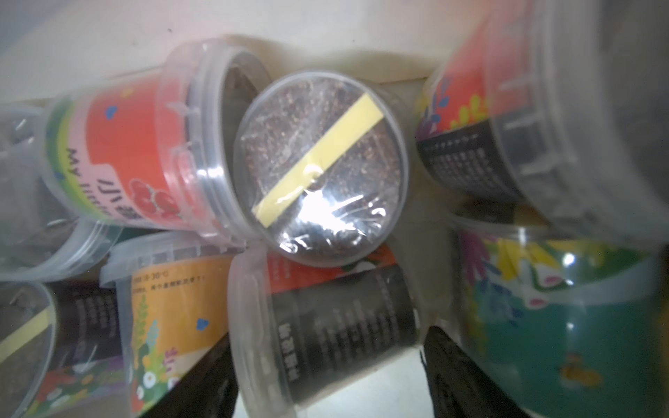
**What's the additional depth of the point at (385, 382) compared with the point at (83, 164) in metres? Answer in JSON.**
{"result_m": 0.051}

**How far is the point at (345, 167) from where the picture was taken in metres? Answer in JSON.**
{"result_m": 0.074}

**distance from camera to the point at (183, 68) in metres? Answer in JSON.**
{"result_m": 0.082}

